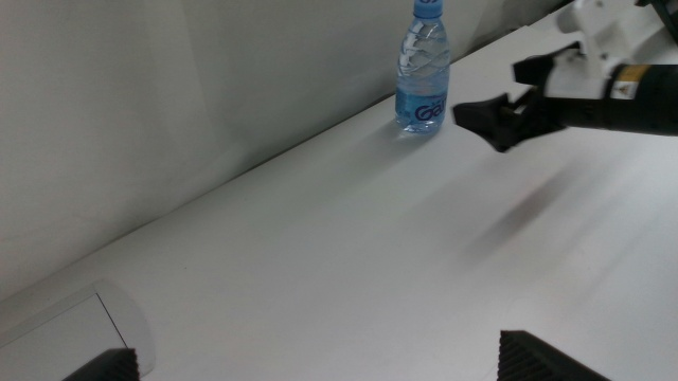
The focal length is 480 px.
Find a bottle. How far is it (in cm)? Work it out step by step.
Position in the image: (425, 49)
Opposite edges: (399, 65), (448, 68)
Apparent size = sqrt((448 - 399)**2 + (68 - 65)**2) = 49 px
True size ~ 6.0 cm
Depth = focal length * true size / apparent size = 480 * 6.0 / 49 = 58.8 cm
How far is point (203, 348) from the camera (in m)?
0.432
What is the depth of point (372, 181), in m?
0.568
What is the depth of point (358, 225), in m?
0.520
